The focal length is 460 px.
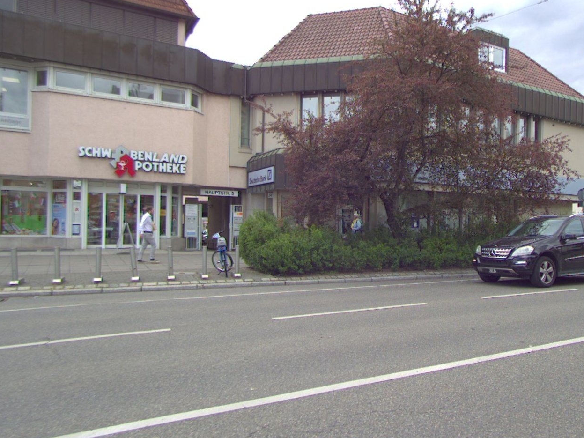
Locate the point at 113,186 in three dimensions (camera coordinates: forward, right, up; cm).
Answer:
(1955, -717, 127)

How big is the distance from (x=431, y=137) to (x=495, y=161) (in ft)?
8.31

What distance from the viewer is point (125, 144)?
19.1m

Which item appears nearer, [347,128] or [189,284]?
[189,284]

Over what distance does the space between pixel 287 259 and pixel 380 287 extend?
10.7ft

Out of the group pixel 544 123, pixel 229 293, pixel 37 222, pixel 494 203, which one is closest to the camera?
pixel 229 293

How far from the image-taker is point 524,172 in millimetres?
15954

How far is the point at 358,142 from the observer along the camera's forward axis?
53.2 feet

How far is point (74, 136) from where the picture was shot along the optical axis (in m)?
18.4

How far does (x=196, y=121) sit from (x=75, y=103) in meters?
4.58

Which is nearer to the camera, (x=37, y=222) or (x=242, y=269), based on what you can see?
(x=242, y=269)

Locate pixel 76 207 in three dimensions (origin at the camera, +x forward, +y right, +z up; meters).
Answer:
(19.04, -8.37, 0.41)

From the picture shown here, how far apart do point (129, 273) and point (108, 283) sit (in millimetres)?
658

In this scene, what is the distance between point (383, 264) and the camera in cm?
1412

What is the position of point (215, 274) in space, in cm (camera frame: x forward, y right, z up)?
(1188, -191, -136)

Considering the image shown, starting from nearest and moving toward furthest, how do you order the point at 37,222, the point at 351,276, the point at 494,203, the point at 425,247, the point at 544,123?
the point at 351,276
the point at 425,247
the point at 494,203
the point at 37,222
the point at 544,123

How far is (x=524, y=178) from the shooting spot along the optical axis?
49.0ft

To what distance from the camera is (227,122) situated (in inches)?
852

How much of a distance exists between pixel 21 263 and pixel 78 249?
333 cm

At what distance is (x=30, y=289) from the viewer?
10.3 m

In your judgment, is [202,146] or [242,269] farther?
[202,146]

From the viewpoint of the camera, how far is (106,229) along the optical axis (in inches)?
903

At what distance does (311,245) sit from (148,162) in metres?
9.46
